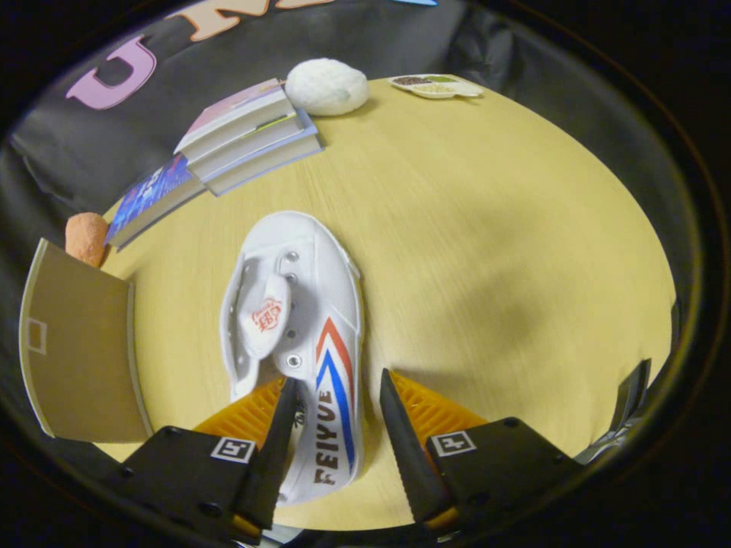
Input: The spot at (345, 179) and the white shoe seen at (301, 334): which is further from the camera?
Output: That's the spot at (345, 179).
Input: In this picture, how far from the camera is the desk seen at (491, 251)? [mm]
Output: Somewhere near 193 mm.
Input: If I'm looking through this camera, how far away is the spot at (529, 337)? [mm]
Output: About 158 mm from the camera.
